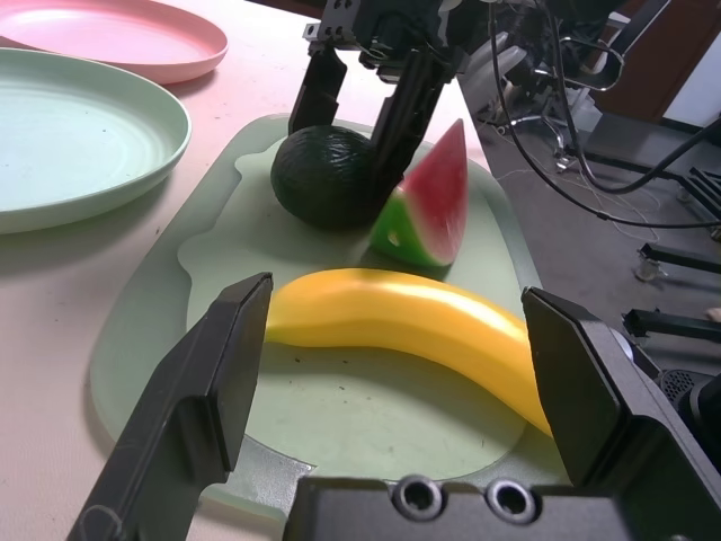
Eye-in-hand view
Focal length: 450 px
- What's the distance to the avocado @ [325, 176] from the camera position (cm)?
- Around 23.6 cm
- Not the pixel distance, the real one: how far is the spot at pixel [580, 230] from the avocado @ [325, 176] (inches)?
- Around 80.9 in
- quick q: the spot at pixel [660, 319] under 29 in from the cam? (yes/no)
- No
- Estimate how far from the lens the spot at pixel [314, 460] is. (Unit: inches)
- Around 6.3 in
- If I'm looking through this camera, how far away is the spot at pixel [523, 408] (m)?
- Around 0.180 m
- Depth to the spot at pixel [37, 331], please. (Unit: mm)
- Around 177 mm
